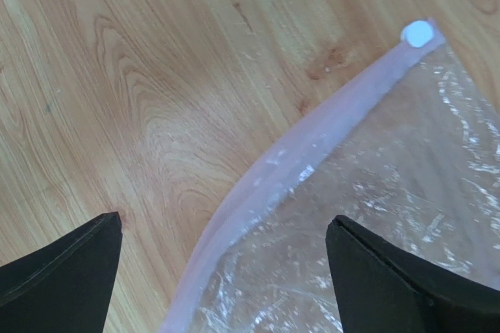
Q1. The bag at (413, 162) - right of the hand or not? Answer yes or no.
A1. Yes

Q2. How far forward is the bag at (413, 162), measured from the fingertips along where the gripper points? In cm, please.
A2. 9.0 cm

